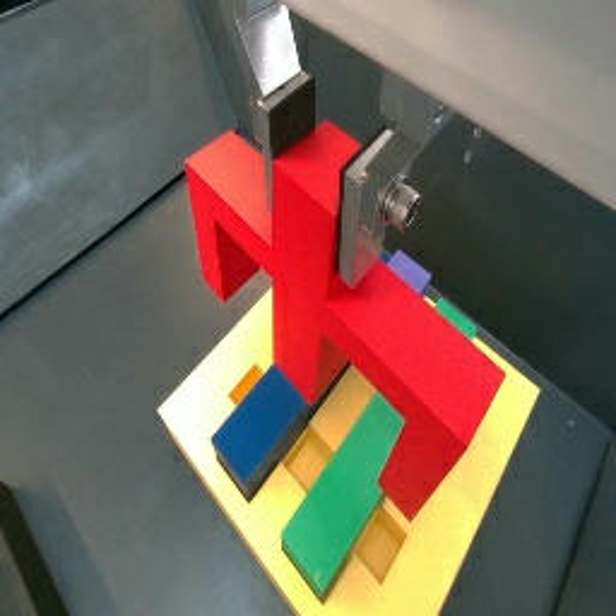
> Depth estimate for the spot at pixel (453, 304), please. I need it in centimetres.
43.5
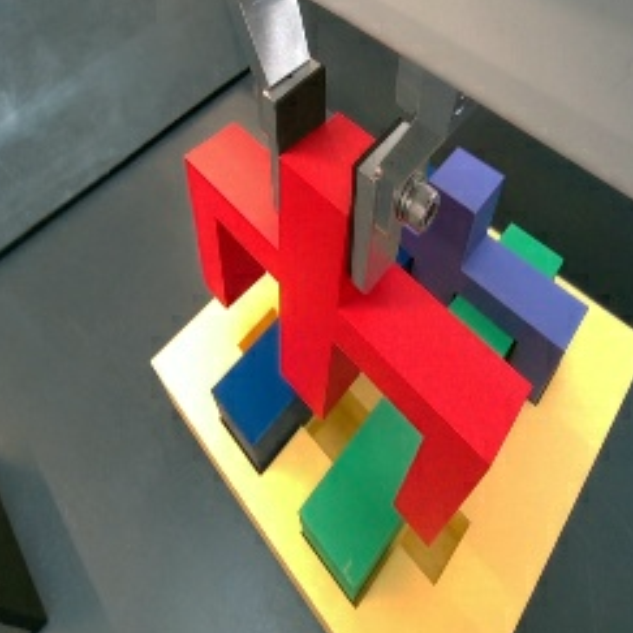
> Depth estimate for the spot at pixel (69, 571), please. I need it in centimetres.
26.4
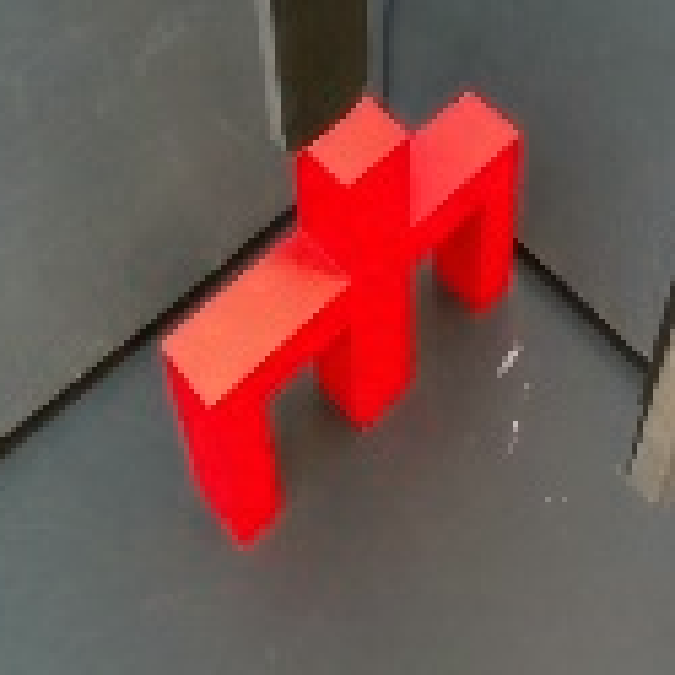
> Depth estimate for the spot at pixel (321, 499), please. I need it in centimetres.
34.3
